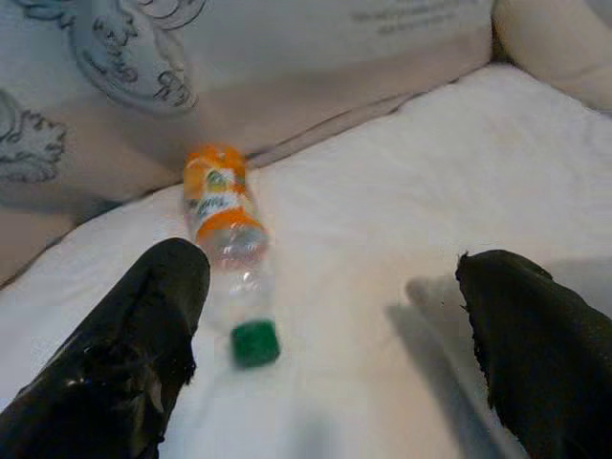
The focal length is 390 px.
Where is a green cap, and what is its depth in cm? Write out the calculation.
Location: (255, 348)
Edges: (232, 348), (277, 339)
Size in pixels = sqrt((277 - 232)**2 + (348 - 339)**2) = 46 px
Real size ~ 2.8 cm
Distance = focal length * real size / size in pixels = 390 * 2.8 / 46 = 23.7 cm
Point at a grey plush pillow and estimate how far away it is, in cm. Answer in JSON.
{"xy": [116, 86], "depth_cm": 28.3}
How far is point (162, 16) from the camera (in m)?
0.286
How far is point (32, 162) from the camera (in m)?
0.262
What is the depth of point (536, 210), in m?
0.482
